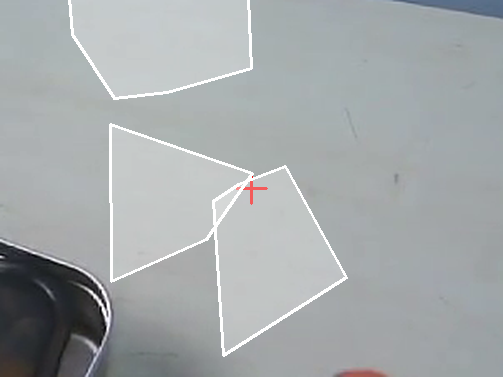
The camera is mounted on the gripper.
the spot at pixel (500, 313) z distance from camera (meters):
0.510
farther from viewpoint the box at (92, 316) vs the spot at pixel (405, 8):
spot at pixel (405, 8)
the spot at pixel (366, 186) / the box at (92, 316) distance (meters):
0.217
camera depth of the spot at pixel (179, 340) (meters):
0.495
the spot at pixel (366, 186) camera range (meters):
0.569
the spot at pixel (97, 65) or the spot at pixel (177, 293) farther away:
spot at pixel (97, 65)
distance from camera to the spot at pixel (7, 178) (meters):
0.572
